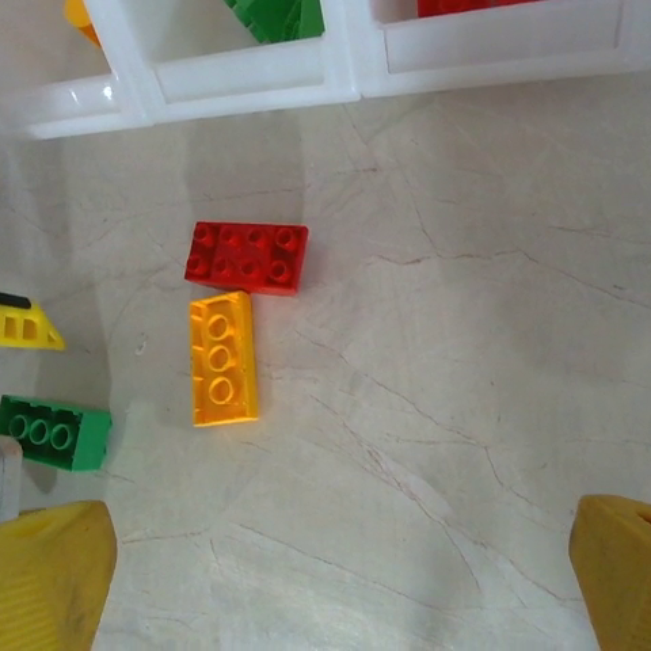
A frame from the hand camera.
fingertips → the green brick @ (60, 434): 9.5 in.
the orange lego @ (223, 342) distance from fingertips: 7.4 in.
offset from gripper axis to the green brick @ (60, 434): Left 5.8 in, then down 4.1 in.
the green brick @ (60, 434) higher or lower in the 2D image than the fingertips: Higher.
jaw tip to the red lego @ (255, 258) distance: 7.3 in.
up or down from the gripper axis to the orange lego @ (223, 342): Down.
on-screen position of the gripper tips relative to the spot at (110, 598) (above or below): Above.
